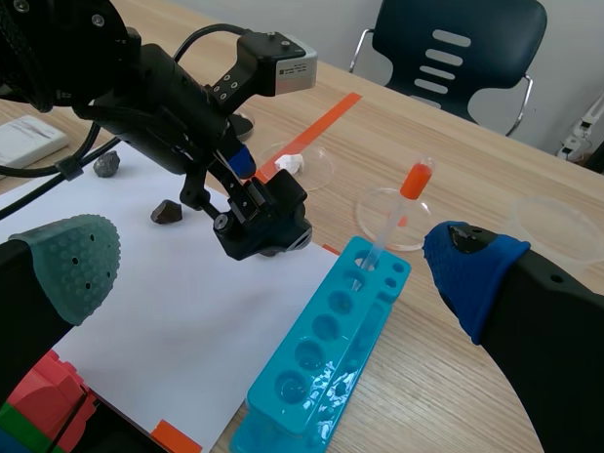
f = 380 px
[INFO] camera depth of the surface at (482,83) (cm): 108.3
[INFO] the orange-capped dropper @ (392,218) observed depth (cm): 25.8
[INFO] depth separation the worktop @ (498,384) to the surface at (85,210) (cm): 5.7
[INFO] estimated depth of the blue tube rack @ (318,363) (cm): 22.9
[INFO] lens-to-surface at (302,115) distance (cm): 54.7
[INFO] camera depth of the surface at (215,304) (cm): 32.2
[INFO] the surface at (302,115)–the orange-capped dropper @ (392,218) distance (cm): 33.2
